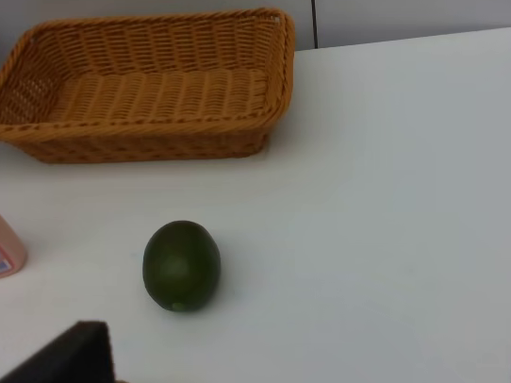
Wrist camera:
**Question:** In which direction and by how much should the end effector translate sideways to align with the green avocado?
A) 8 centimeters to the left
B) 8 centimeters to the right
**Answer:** A

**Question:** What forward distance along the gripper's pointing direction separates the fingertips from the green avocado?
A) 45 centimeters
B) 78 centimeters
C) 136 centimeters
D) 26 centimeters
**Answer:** D

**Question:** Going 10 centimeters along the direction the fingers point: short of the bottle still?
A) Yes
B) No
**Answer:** A

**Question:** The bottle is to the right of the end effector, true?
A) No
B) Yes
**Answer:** A

